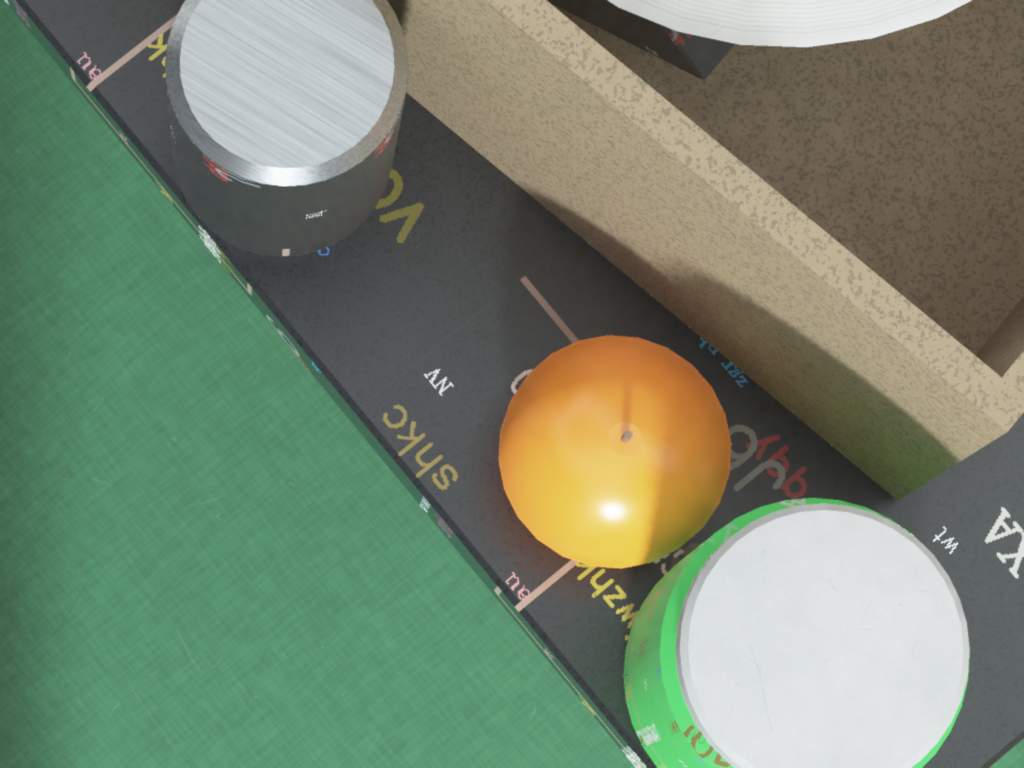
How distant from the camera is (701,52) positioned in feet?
3.609

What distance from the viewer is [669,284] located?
3.740 feet

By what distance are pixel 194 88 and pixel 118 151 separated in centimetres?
93.1

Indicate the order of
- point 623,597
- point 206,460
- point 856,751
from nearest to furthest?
1. point 856,751
2. point 623,597
3. point 206,460

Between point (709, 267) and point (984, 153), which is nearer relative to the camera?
point (709, 267)

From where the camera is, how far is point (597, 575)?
115.9 cm

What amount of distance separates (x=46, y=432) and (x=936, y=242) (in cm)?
85.5

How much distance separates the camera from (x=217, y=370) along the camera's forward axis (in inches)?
77.09

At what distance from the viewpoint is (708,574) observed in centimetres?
103.2

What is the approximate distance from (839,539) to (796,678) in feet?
0.128

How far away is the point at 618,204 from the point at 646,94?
9.6cm

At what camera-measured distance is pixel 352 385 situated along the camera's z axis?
1.162 meters

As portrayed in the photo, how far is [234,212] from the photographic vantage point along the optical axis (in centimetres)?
110.6

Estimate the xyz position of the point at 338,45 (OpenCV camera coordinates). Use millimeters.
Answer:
(-47, -92, 1051)

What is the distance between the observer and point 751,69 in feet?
3.872

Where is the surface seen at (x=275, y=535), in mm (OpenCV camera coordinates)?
(-119, 76, 1949)

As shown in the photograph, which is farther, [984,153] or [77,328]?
[77,328]
